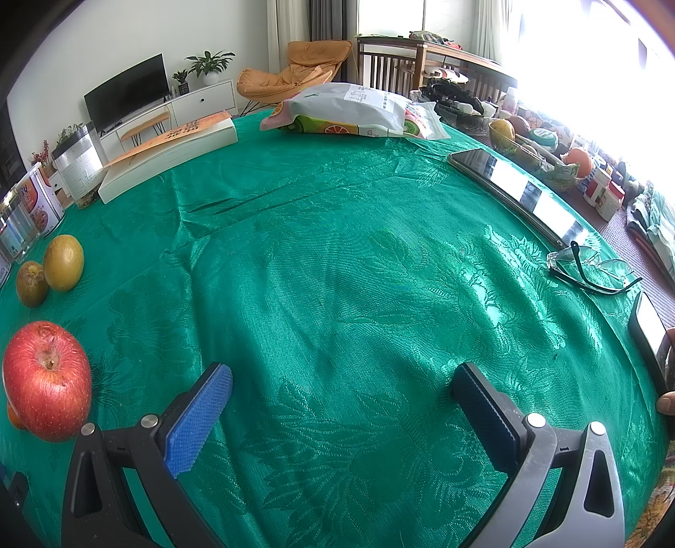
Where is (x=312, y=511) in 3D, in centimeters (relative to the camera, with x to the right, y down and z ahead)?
(-1.2, 8.9, 7.5)

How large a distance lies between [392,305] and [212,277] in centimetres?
10.7

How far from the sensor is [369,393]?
0.106 m

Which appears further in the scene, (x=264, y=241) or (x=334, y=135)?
(x=334, y=135)

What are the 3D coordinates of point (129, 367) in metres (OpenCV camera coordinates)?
(-0.122, 0.045, 0.107)

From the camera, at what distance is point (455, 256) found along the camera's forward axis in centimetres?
15.4

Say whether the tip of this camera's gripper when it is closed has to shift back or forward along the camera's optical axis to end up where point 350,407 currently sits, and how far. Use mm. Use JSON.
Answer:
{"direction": "back", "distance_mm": 26}

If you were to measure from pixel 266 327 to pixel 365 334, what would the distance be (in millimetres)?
49

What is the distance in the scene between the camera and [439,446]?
91mm

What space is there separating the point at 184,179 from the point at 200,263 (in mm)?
146

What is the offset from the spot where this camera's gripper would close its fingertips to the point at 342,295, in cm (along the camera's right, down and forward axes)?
(0.0, -3.4, 0.7)

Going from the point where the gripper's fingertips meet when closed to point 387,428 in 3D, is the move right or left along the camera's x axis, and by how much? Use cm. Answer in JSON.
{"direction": "right", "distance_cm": 1.8}

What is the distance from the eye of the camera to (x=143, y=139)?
1.566 m

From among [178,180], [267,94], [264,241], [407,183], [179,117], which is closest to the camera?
[264,241]

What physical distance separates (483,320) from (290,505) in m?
0.130

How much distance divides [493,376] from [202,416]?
13.0cm

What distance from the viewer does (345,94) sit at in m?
0.246

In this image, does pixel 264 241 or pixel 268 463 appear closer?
pixel 268 463

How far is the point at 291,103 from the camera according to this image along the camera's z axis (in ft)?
0.777

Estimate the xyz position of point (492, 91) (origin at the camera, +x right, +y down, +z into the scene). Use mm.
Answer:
(1568, -2059, 1741)

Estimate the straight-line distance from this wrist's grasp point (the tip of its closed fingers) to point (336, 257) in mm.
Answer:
60

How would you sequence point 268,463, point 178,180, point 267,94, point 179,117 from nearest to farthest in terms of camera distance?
1. point 268,463
2. point 178,180
3. point 267,94
4. point 179,117

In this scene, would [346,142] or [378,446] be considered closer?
[378,446]

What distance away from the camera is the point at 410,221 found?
173 millimetres

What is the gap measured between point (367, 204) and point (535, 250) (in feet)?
0.454

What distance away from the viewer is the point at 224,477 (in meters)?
0.081

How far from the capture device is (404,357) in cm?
11.6
